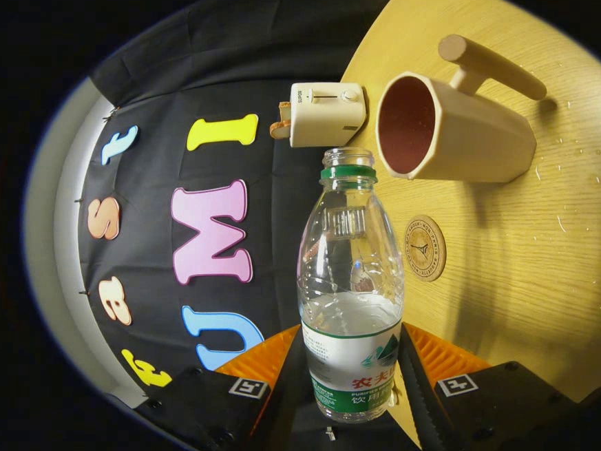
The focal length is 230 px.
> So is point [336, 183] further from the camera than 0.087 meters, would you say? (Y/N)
Y
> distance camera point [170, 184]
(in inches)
27.8 inches
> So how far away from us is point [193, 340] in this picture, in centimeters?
64.3 centimeters
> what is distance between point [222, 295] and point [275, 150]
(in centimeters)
55.8 centimeters
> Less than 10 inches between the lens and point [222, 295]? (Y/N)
N
